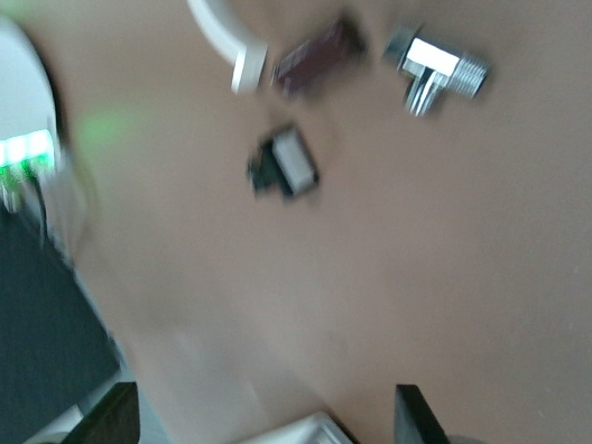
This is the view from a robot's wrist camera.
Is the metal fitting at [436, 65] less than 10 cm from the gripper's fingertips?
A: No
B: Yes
A
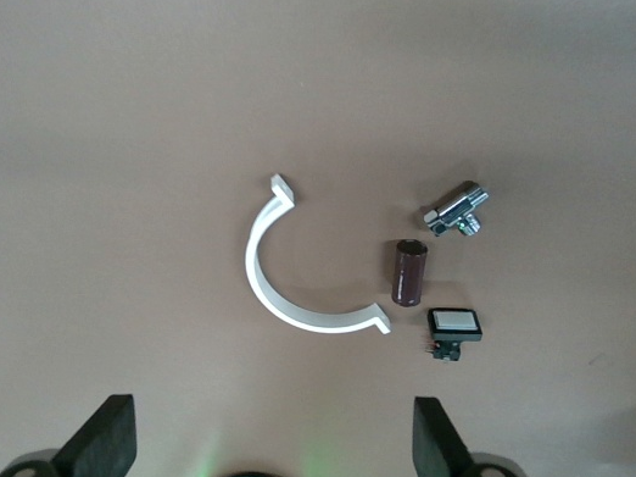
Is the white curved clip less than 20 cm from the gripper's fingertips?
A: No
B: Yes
A
